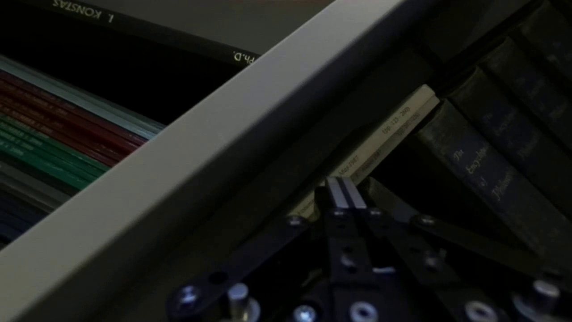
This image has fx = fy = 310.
Does point column 187, row 264 or point column 86, row 120 sit farther from the camera? Answer: point column 187, row 264
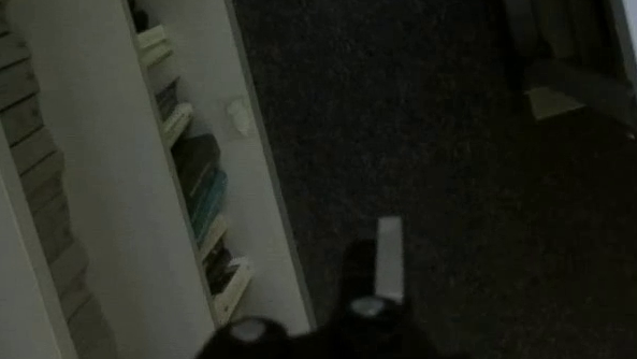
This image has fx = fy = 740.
Does point column 580, row 291 or point column 124, row 358 sit farther from the camera? Answer: point column 580, row 291
